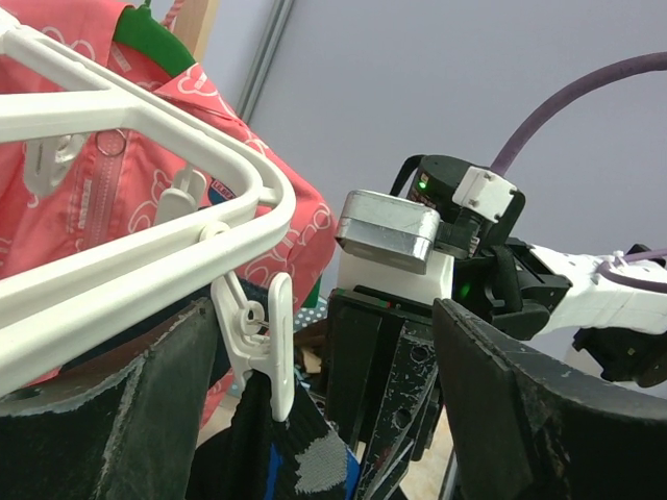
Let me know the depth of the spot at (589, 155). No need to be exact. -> 0.74 meters
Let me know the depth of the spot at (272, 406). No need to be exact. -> 0.20 meters
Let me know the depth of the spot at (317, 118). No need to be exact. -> 0.93 meters
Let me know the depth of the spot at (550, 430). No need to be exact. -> 0.07 meters
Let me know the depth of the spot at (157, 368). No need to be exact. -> 0.09 meters
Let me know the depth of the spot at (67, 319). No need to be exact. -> 0.10 meters
